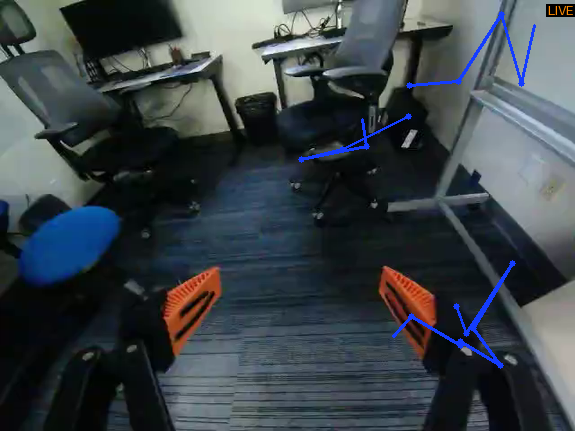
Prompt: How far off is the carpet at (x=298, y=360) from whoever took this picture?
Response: 0.86 m

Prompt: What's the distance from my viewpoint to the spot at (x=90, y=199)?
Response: 1.84 m

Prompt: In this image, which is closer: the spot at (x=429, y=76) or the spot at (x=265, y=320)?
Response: the spot at (x=265, y=320)

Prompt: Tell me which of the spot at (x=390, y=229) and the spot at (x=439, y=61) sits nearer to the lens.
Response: the spot at (x=390, y=229)

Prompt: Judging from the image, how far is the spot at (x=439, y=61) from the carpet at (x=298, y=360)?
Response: 2.08 m

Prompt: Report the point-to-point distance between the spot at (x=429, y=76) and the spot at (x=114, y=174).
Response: 2.31 m

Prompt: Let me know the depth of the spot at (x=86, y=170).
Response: 1.18 m

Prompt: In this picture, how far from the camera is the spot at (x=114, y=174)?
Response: 1.29 m

